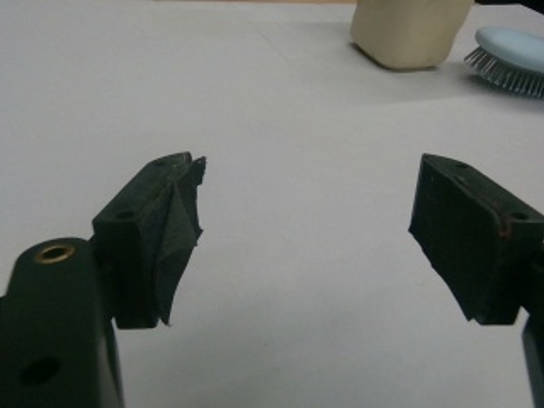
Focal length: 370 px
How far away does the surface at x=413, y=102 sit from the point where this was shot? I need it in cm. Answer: ~30.0 cm
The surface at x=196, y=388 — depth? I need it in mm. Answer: ~124 mm
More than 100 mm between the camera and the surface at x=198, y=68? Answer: yes
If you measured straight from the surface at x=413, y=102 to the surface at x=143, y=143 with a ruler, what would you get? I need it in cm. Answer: ~21.5 cm
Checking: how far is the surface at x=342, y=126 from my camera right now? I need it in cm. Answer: ~25.8 cm
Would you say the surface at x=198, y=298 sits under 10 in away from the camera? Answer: yes
